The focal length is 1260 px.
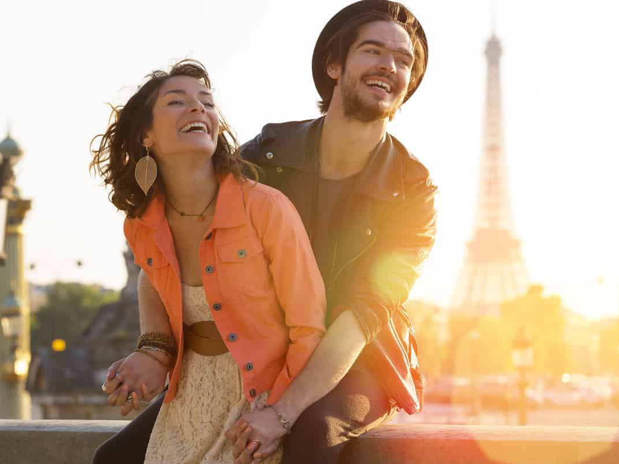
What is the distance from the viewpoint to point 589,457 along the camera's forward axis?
13.0ft

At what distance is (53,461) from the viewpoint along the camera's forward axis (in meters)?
5.18

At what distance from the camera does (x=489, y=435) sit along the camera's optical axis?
4120 millimetres

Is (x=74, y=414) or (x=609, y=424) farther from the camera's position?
(x=609, y=424)

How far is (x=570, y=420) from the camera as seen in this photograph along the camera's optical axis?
156 feet

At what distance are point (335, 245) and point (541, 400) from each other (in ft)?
193

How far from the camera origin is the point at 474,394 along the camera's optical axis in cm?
4728

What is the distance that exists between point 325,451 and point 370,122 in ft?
4.35

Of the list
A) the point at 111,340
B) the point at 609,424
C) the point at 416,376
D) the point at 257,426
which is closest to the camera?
the point at 257,426

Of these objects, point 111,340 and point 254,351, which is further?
point 111,340

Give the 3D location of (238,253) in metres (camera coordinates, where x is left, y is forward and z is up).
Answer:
(0.23, 4.10, -0.07)

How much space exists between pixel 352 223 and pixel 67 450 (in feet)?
5.27

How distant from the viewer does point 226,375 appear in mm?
4163

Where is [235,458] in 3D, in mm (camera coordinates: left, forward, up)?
(233, 3954, -709)

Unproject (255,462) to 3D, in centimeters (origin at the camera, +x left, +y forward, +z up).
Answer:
(17, 393, -72)

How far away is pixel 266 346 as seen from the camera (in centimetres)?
406

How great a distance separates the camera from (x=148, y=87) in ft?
14.6

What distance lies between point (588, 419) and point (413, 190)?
4471 cm

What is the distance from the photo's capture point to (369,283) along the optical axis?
421 centimetres

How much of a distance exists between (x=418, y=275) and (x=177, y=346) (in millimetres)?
877

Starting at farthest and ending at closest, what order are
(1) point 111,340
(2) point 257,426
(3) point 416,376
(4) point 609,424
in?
(4) point 609,424
(1) point 111,340
(3) point 416,376
(2) point 257,426

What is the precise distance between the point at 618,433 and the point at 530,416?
46.9 metres
